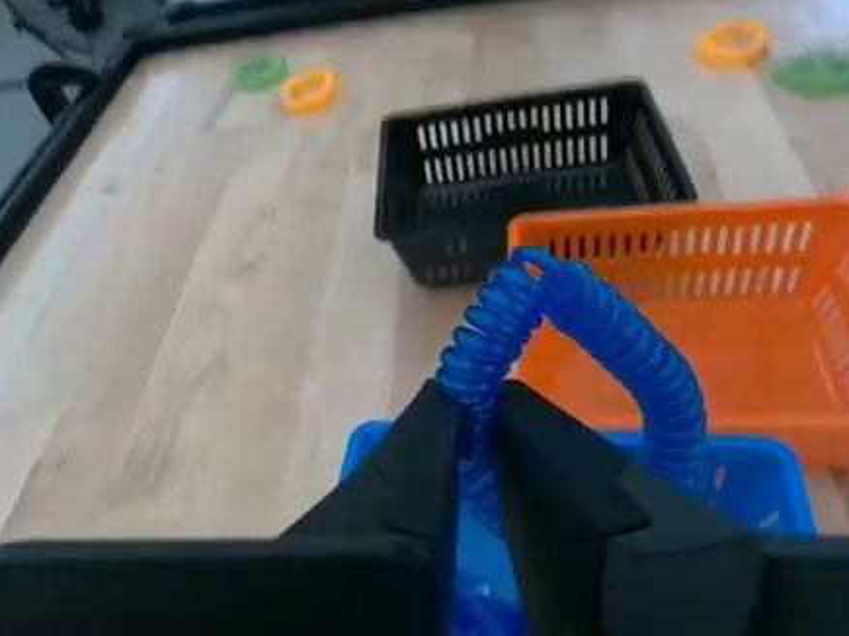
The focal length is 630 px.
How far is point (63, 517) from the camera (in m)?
0.305
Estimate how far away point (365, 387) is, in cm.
32.3
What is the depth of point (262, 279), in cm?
39.0
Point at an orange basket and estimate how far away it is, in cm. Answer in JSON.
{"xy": [766, 281], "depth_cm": 30.6}
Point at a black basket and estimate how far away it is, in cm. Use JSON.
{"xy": [570, 149], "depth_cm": 39.4}
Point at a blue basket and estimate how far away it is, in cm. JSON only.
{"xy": [762, 490], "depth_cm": 21.5}
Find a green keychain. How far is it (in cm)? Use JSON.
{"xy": [818, 73], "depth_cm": 41.8}
